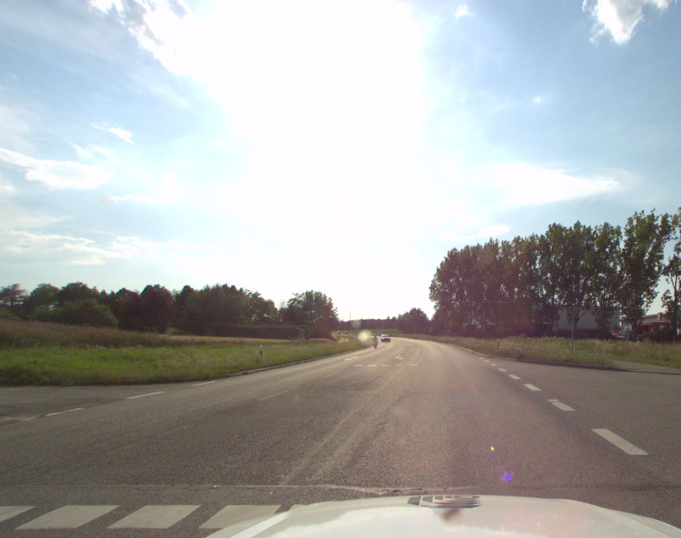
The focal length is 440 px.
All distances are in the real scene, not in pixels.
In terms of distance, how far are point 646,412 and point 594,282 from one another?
5992cm

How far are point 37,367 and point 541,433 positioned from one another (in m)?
15.5

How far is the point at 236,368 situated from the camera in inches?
780

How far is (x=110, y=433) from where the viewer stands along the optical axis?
7934 millimetres

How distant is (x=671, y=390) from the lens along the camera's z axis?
946 centimetres

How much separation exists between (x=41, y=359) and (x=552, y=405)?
16183 millimetres

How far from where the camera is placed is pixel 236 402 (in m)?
10.9

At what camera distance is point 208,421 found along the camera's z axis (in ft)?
28.5

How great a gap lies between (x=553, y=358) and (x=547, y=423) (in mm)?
14265

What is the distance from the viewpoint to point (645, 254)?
5250cm

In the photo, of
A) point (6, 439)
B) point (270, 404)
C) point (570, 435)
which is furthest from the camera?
point (270, 404)

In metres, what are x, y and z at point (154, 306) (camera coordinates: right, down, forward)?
(-24.37, 5.57, 67.26)

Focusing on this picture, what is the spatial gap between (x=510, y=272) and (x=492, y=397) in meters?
67.8

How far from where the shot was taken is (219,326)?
66.3 meters

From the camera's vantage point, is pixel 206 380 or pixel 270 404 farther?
pixel 206 380

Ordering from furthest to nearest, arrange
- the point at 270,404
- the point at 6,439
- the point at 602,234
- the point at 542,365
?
the point at 602,234 → the point at 542,365 → the point at 270,404 → the point at 6,439

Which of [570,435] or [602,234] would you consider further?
[602,234]

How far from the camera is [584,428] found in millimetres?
6095

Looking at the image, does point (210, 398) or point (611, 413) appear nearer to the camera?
point (611, 413)

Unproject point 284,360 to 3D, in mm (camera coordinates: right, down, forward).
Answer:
(-2823, 4926, 24461)

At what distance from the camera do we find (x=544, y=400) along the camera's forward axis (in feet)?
28.8

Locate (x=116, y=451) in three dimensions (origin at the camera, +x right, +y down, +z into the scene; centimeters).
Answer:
(-299, 252, 661)

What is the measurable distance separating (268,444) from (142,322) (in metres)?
66.3
